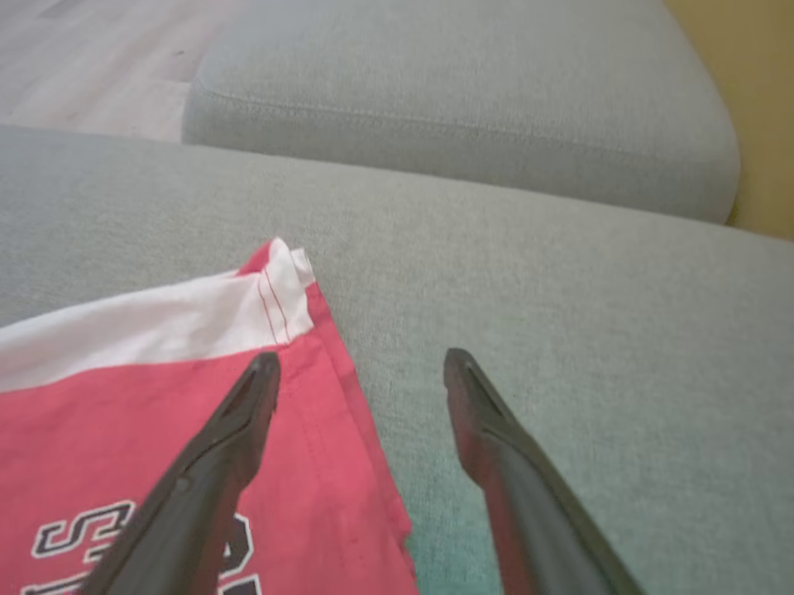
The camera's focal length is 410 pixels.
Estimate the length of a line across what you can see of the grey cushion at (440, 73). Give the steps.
Real size ~ 50.3 cm
Edges: (216, 40), (728, 117)
Size in pixels = sqrt((728 - 216)**2 + (117 - 40)**2) = 518 px
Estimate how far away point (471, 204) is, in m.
0.243
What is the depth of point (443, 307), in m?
0.186
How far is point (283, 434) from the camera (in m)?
0.137
